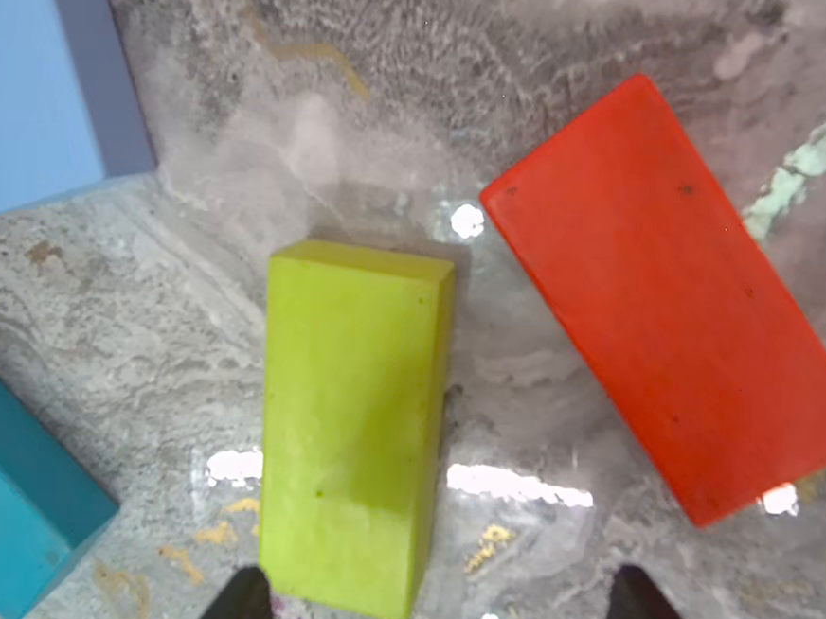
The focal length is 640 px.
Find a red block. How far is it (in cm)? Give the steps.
Position in the image: (617, 220)
Endpoints: (560, 132), (791, 481)
Size in pixels = √((791 - 560)² + (481 - 132)²) = 419 px
Actual size ≈ 5.9 cm
Distance = focal length · actual size / size in pixels = 640 · 5.9 / 419 = 9.0 cm
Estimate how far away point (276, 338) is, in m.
0.111
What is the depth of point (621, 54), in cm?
10.3
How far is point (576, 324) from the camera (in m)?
0.098
